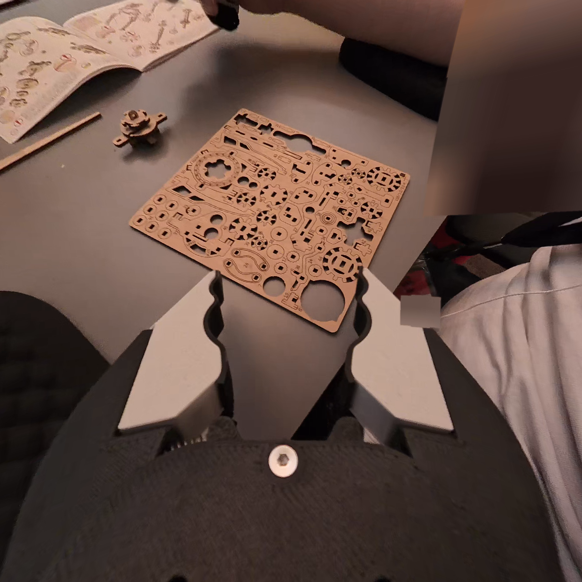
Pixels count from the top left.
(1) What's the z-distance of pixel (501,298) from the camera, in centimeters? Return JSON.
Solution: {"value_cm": 20.9}
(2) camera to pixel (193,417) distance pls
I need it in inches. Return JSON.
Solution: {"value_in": 2.6}
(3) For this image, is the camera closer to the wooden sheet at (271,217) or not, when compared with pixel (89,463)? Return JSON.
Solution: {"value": false}
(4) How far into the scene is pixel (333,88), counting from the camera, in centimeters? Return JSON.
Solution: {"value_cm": 27.0}
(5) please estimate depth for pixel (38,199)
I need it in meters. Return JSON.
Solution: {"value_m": 0.200}
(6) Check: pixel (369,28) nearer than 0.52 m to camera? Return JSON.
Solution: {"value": true}
